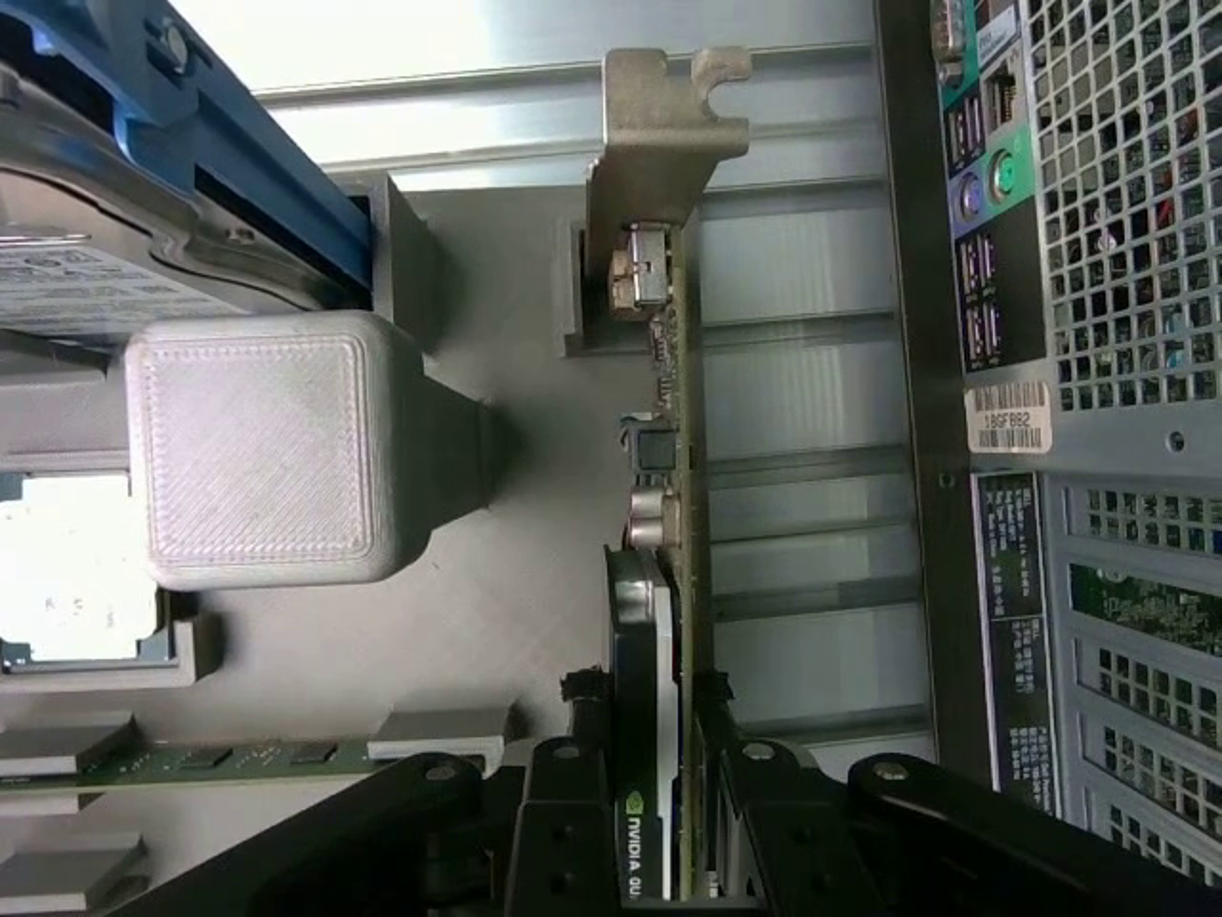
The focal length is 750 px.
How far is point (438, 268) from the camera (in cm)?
21.5
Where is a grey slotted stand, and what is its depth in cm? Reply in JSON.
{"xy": [575, 287], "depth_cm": 17.7}
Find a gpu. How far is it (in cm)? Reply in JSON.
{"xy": [673, 575], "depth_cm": 15.2}
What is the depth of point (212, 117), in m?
0.102
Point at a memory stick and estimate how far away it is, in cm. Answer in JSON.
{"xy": [193, 759], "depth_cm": 20.2}
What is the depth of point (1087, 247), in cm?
15.3
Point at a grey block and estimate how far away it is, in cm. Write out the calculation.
Position in the image: (270, 449)
Endpoints: (305, 314), (320, 585)
Size in pixels = sqrt((320 - 305)^2 + (585 - 314)^2) = 271 px
True size ≈ 2.8 cm
Distance from the camera = focal length * true size / size in pixels = 750 * 2.8 / 271 = 7.7 cm
